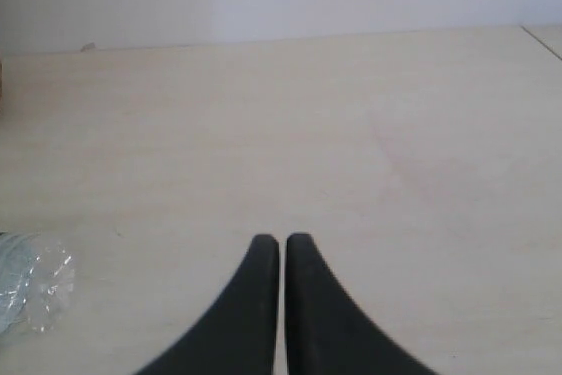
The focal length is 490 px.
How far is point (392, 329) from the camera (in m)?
0.297
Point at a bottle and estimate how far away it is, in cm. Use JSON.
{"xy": [22, 272], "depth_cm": 33.4}
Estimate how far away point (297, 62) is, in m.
0.611
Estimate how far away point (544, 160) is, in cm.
42.7
